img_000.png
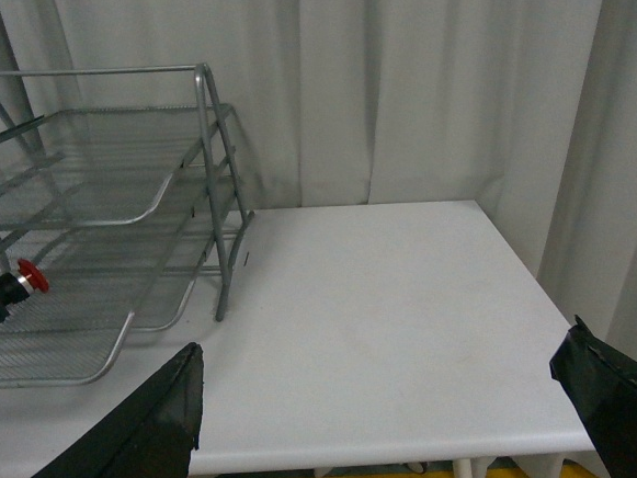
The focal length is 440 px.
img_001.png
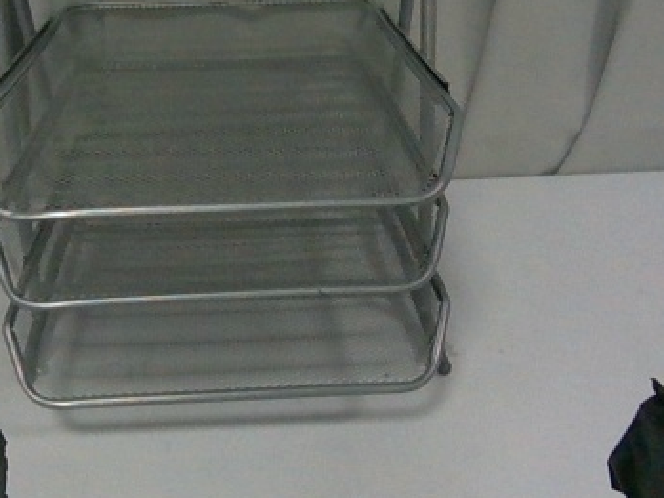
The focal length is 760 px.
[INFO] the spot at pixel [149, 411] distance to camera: 48 centimetres
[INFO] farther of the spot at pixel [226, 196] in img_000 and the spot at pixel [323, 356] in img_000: the spot at pixel [226, 196] in img_000
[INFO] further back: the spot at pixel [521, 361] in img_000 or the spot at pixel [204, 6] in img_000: the spot at pixel [204, 6] in img_000
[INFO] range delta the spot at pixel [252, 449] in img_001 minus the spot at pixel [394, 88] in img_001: -12 centimetres
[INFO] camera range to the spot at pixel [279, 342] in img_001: 56 centimetres
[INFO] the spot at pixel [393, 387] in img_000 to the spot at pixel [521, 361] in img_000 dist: 14 centimetres
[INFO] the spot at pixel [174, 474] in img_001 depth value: 44 centimetres
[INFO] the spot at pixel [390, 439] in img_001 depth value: 48 centimetres
